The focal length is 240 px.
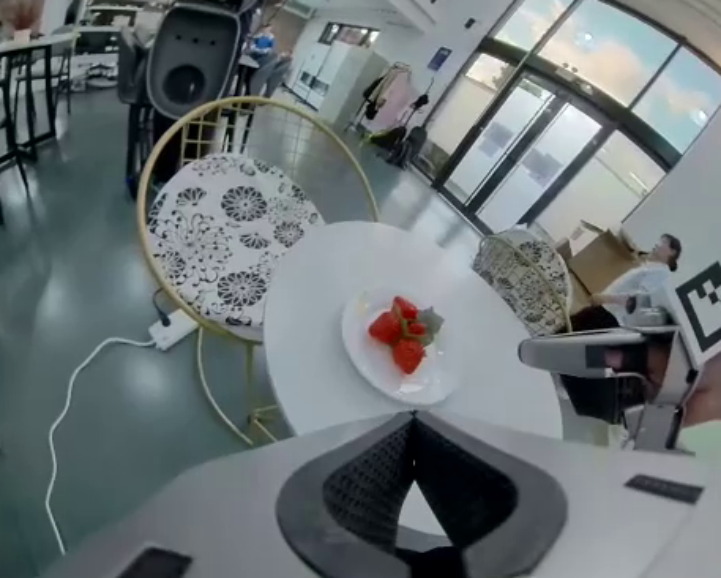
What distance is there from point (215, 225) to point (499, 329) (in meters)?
0.582

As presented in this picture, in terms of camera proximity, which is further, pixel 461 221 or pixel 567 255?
pixel 461 221

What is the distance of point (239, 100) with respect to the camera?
42.4 centimetres

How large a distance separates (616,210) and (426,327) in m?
3.827

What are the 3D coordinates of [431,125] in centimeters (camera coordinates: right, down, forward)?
(115.9, -296.3, 369.3)

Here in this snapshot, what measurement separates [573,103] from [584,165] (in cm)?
95.5

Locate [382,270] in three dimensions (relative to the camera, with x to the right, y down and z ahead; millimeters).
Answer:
(32, -27, 352)

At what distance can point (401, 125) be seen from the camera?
354.2 centimetres

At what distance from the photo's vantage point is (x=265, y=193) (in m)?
0.548

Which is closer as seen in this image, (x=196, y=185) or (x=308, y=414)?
(x=308, y=414)

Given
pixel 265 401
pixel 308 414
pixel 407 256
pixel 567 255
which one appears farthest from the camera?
pixel 567 255

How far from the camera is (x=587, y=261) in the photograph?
1.724 meters

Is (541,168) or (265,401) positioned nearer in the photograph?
(265,401)

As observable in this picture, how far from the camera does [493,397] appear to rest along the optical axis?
10.48 inches

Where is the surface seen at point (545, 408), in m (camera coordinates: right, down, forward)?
(0.287, 0.194, 0.284)

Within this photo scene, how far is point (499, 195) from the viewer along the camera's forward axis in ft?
10.296

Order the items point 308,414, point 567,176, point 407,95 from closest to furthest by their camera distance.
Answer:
point 308,414 → point 567,176 → point 407,95

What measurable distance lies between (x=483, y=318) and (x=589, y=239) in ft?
9.376

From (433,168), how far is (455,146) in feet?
1.782

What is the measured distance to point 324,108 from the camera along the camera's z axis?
4.331 meters

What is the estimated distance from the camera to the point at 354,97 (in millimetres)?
3938

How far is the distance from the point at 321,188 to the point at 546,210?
303.0 centimetres

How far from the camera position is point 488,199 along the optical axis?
3275 mm
